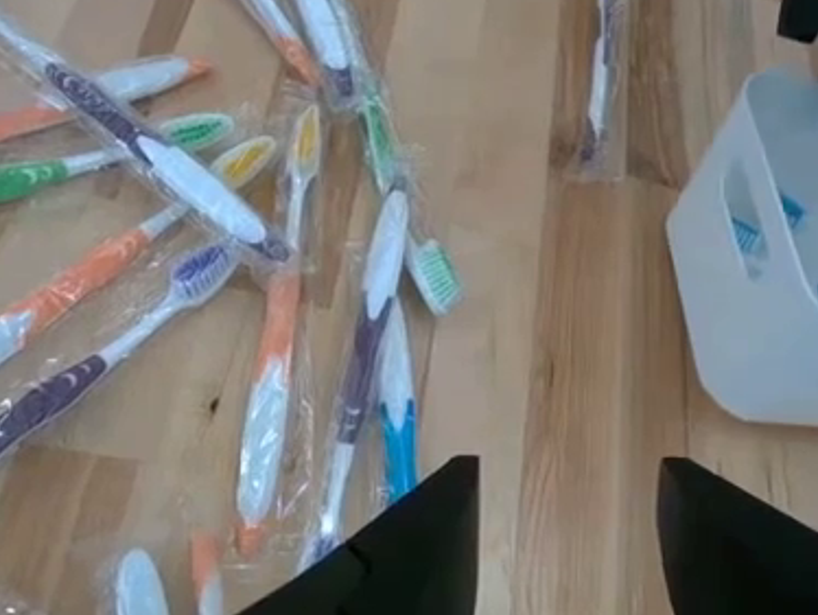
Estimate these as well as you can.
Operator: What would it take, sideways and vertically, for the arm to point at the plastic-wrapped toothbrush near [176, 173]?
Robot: 5.3 inches to the left; 1.2 inches up
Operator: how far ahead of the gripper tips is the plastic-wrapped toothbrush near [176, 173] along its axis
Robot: ~7.0 inches
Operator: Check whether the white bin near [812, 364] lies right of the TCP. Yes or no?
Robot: yes
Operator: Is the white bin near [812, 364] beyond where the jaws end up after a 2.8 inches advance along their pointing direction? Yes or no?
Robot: yes
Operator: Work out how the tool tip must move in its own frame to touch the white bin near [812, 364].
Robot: 4.2 inches to the right; 1.5 inches down; 6.1 inches forward
